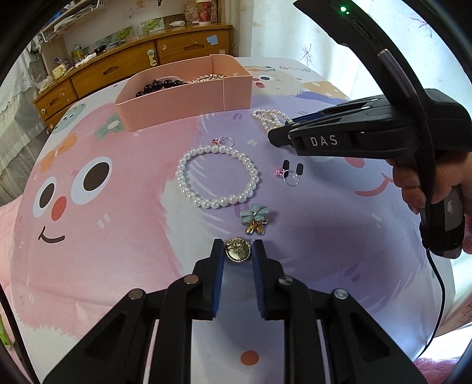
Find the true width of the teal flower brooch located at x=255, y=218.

0.020 m

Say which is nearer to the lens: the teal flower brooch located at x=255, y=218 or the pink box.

the teal flower brooch

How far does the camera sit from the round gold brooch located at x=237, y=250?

0.128 m

